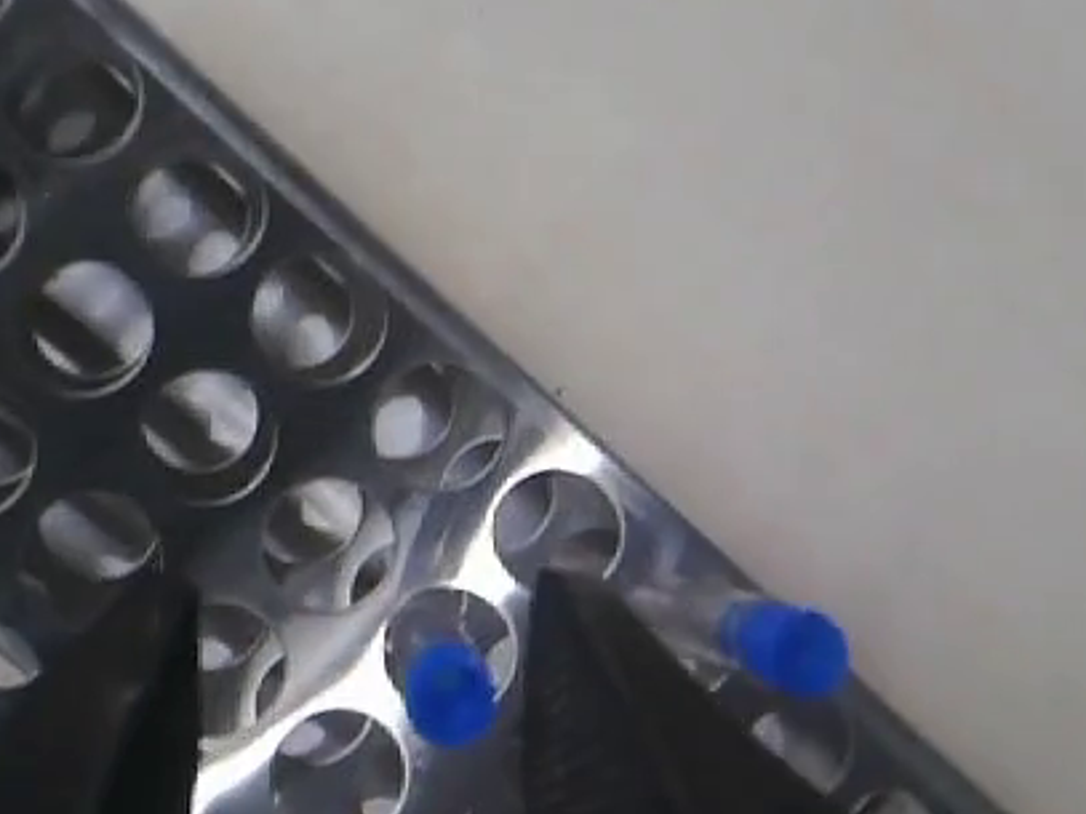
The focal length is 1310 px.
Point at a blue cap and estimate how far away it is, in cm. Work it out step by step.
Pixel: (446, 684)
Edge pixels: (433, 644), (466, 743)
Size in the image = √((466 - 433)² + (743 - 644)²) = 104 px
Physical size ≈ 1.5 cm
Depth = focal length × physical size / size in the image = 1310 × 1.5 / 104 = 18.9 cm
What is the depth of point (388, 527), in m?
0.210
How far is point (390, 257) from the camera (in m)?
0.209
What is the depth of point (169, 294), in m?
0.203
